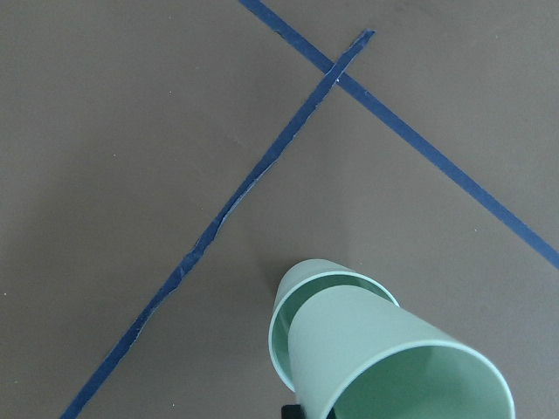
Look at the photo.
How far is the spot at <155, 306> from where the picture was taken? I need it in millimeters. 295
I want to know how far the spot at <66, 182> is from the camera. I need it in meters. 0.285
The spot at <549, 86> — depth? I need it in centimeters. 29.9
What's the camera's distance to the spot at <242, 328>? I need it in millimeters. 302
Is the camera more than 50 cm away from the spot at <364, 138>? Nope
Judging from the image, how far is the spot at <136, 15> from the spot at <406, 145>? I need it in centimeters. 21.0
